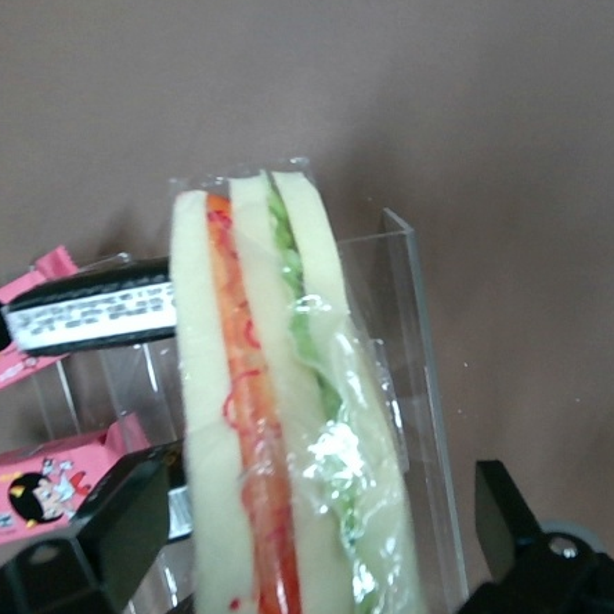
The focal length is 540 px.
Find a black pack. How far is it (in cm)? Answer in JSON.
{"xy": [93, 309], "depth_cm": 20.7}
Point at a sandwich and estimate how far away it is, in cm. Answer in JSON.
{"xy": [278, 423], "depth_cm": 13.4}
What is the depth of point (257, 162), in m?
0.336
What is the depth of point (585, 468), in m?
0.369
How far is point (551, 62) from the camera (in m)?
0.320
